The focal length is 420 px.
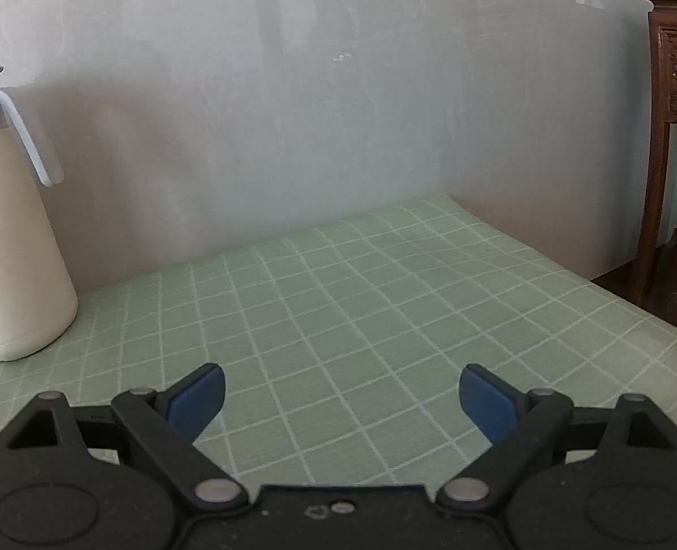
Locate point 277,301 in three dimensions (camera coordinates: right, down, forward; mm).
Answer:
(-52, 23, 362)

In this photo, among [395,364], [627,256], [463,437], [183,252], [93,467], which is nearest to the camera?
[93,467]

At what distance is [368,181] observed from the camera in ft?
1.705

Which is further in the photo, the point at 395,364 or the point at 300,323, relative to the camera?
the point at 300,323

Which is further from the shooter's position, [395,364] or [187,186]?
[187,186]

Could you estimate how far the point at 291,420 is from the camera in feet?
0.779

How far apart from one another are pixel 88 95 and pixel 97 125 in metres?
0.036

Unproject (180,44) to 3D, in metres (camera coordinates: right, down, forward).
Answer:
(-0.171, -0.248, 0.384)

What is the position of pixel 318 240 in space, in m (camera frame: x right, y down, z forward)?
(-0.022, -0.038, 0.467)

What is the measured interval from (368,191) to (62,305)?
37.9 cm

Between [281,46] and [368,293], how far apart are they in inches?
11.56

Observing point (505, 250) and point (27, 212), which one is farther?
point (505, 250)

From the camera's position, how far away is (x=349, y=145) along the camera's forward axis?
0.495 m

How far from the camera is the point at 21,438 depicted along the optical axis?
64 millimetres

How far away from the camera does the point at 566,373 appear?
230 mm

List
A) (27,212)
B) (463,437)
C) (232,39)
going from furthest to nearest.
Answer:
1. (232,39)
2. (27,212)
3. (463,437)

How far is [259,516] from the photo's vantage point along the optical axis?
0.052m

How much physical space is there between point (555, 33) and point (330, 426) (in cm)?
65.1

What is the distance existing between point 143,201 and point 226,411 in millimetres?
291

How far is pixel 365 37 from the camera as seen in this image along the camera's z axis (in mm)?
446

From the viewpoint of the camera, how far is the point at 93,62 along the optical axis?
0.356m

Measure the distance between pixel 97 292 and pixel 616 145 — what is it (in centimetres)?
87.8

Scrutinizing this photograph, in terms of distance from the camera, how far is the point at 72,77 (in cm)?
35.3
